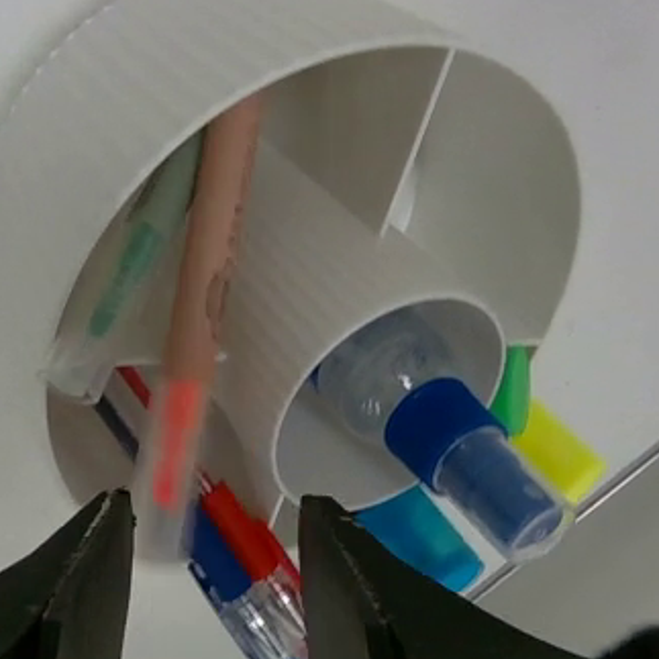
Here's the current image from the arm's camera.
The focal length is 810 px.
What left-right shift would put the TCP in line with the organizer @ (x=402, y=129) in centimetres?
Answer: That's 4.0 centimeters right.
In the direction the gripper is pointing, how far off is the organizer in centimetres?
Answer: 7.0 centimeters ahead.
